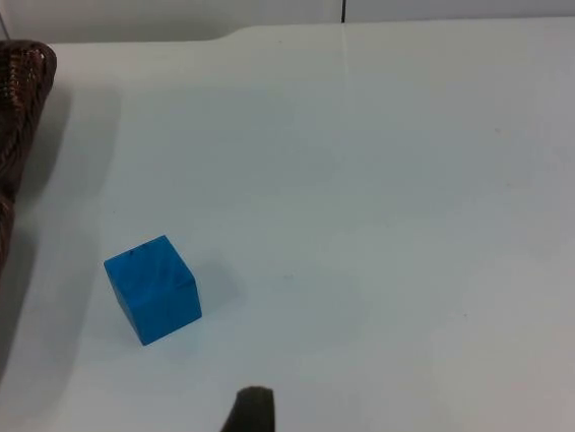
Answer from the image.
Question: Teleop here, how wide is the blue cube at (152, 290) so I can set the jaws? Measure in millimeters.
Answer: ~52 mm

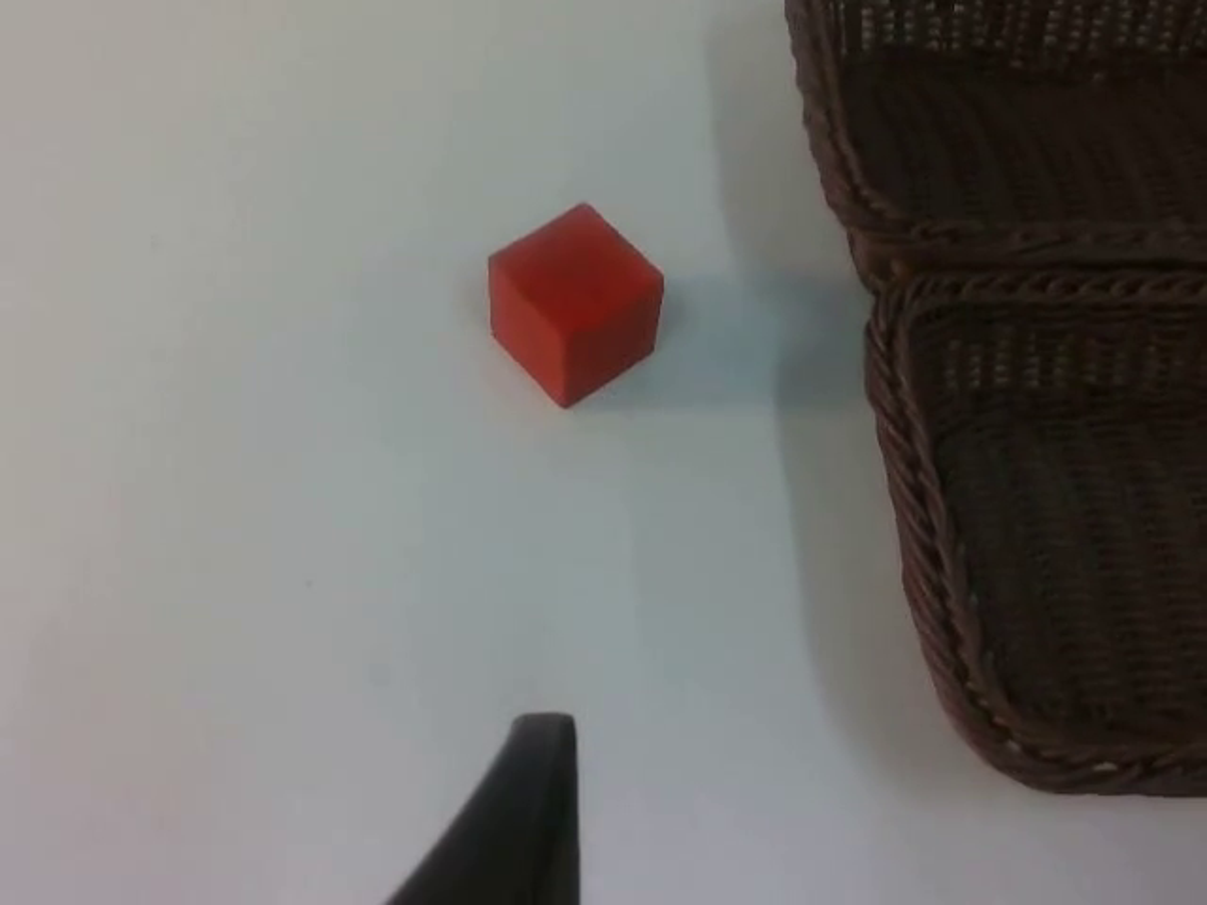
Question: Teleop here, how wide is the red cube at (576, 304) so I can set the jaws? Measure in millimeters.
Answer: ~66 mm

